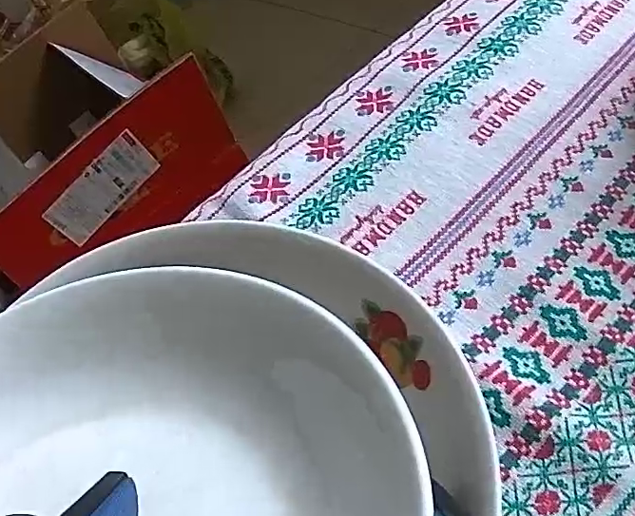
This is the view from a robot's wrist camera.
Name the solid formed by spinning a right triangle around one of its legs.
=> A cone
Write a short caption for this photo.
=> White dishes on a patterned tablecloth
Of the spot at (606, 304) and the spot at (268, 177), which one is farther from the camera?
=> spot at (268, 177)
Is the distance from the camera to the red box near (125, 171) greater than the distance to the spot at (156, 334)?
=> yes
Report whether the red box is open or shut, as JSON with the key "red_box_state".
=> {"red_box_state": "open"}
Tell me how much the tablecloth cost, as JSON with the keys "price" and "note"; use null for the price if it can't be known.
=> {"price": null, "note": "The photo doesn't show what the tablecloth cost."}
